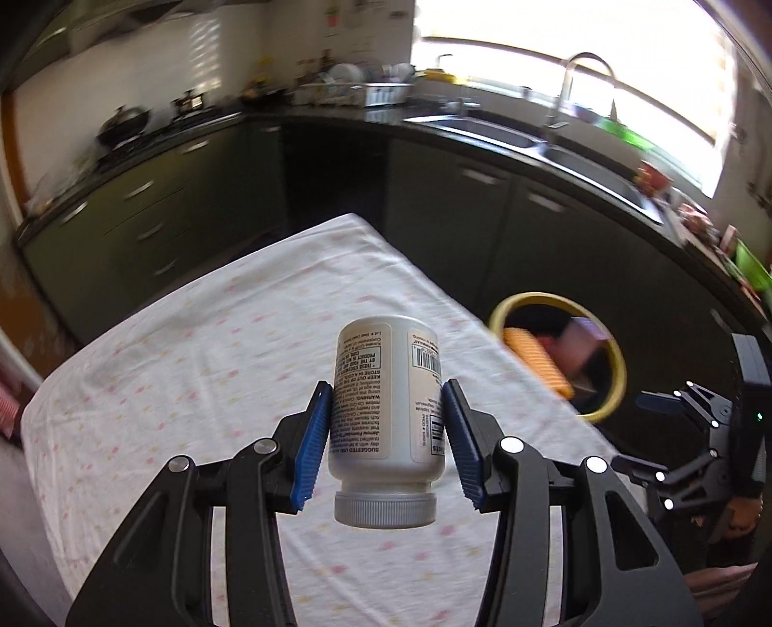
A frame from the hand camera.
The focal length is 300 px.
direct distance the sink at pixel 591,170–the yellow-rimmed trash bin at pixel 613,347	73.7cm
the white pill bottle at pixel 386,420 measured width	4.0cm
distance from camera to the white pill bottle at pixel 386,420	9.6cm
